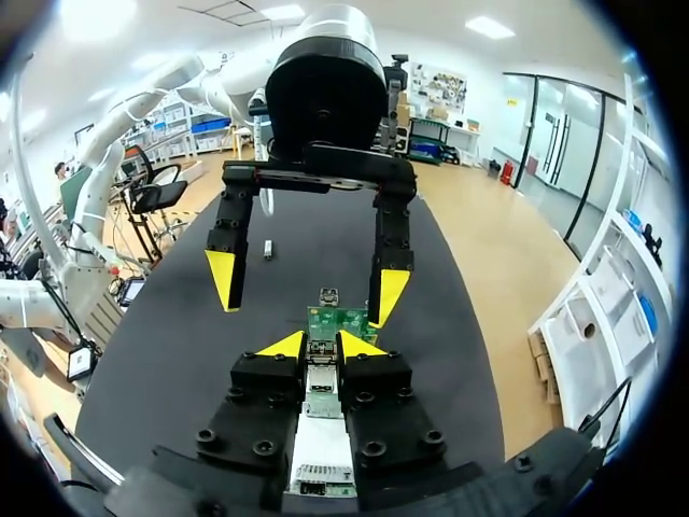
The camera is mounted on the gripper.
The photo places the spot at [501, 247] at a depth of 1.67 m.
Of the spot at [465, 279] and the spot at [285, 297], the one with the larger depth is the spot at [465, 279].
How much farther the spot at [502, 108] is than the spot at [266, 292] from the camera: 2.38 m.
Along the camera's viewing axis, the spot at [451, 106] is 3.07 m out.
